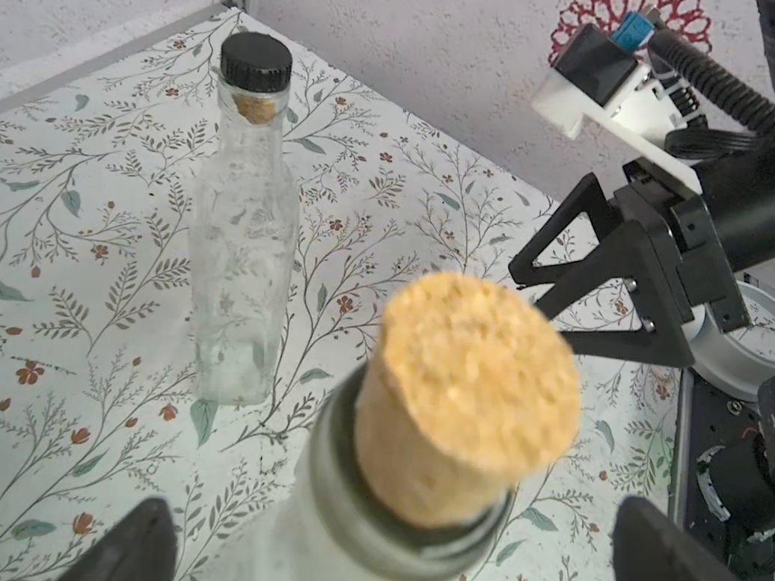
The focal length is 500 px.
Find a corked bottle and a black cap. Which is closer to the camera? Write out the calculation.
Corked bottle: pixel (244, 197), depth ≈ 23.8 cm
Black cap: pixel (254, 57), depth ≈ 20.2 cm
Depths: 20.2 < 23.8
Closer: black cap
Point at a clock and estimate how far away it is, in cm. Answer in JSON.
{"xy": [743, 356], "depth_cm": 49.2}
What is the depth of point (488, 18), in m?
0.620
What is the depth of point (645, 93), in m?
0.238
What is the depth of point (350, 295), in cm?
46.6
